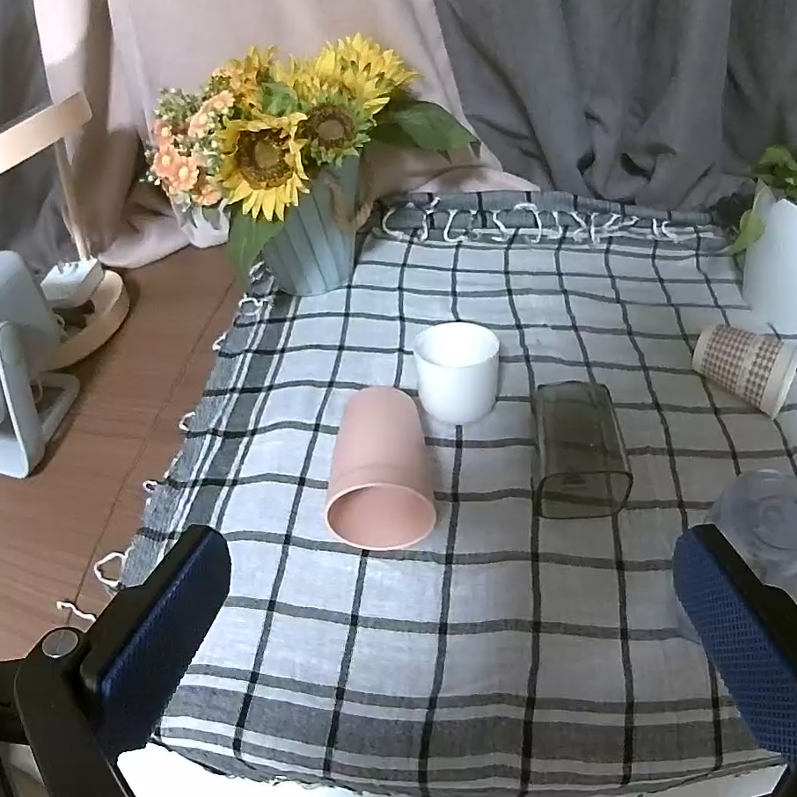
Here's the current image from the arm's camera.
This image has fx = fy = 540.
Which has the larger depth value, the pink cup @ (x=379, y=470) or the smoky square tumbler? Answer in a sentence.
The smoky square tumbler is the more distant one.
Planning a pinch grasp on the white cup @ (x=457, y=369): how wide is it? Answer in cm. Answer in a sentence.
It's about 6 cm across.
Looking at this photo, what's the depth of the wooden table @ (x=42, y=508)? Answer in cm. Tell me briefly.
Looks like 38 cm.
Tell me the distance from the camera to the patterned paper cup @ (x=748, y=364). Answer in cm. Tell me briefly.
43 cm or so.
